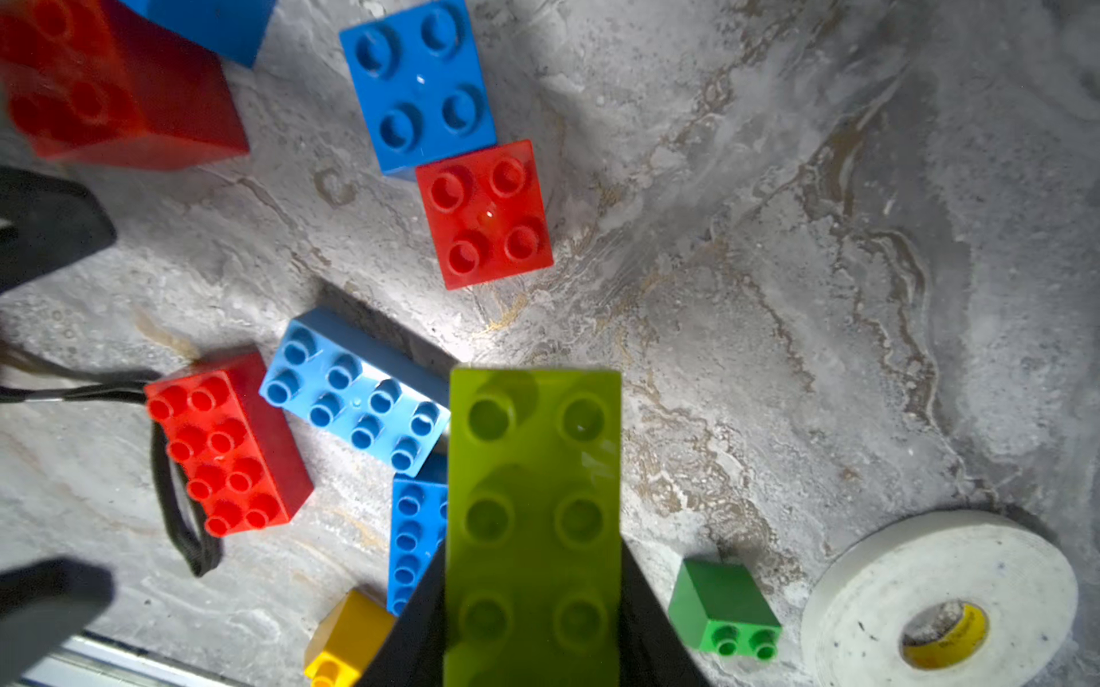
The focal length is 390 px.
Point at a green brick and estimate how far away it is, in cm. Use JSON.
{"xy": [719, 611], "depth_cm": 16.3}
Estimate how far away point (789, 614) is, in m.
0.195
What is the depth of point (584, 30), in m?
0.125
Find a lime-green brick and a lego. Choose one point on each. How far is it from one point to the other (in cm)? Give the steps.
Lime-green brick: pixel (536, 423), depth ~ 6.9 cm
Lego: pixel (410, 53), depth ~ 9.4 cm
Offset across the image ~ 8.4 cm
Depth offset = 9.4 - 6.9 = 2.5 cm
Straight-line distance = sqrt(offset across the image**2 + depth offset**2) = sqrt(8.4**2 + 2.5**2) = 8.8 cm
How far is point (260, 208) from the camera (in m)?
0.140
